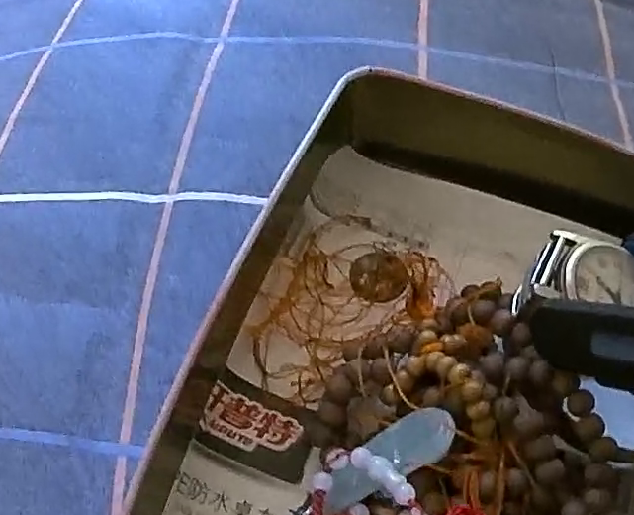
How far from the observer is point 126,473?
0.17 metres

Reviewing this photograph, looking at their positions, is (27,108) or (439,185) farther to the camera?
(27,108)

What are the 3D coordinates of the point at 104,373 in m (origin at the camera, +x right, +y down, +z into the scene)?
(-0.069, 0.034, 0.186)

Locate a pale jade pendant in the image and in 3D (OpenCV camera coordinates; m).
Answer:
(399, 449), at (0.019, 0.046, 0.141)

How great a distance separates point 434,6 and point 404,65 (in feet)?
0.16

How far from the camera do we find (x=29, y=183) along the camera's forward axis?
23.0 centimetres

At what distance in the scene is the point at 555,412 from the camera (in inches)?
5.58

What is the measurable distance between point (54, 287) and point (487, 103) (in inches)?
6.15

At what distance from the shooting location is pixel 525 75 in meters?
0.25

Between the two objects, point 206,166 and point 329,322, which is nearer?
point 329,322

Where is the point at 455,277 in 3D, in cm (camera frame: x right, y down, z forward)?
(4.5, 0.6, 19.8)

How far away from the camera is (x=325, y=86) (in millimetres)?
248

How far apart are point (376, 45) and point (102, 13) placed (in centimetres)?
14.5

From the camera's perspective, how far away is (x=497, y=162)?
200 mm

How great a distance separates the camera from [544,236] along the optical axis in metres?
0.20

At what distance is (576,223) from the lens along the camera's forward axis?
0.657 feet

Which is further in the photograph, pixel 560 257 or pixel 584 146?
pixel 584 146

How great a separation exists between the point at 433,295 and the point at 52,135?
175 mm

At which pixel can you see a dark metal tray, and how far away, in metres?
(280,207), 0.169 metres
